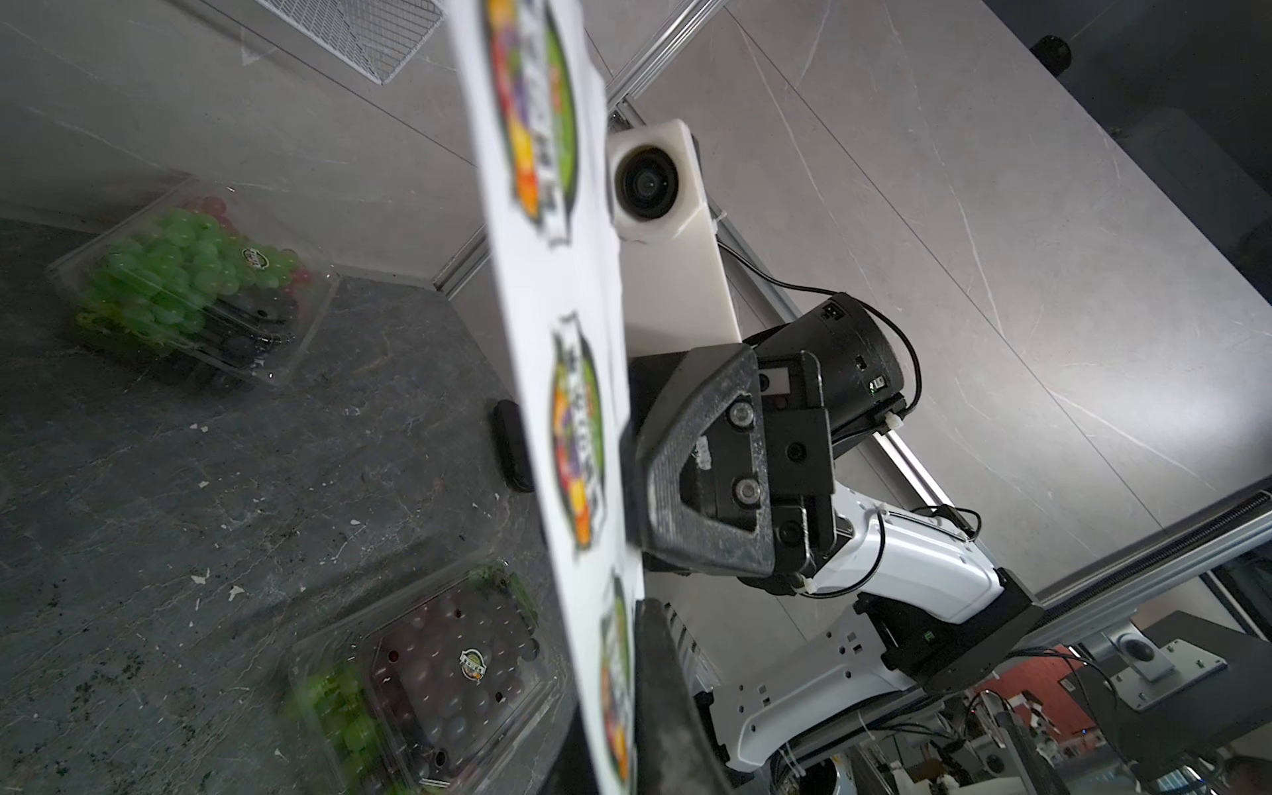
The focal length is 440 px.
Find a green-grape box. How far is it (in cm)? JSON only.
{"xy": [201, 285], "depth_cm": 37.8}
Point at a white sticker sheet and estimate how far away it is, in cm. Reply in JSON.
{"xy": [532, 81], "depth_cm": 5.2}
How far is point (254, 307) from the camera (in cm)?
40.8
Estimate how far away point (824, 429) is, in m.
0.155
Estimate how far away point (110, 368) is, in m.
0.360
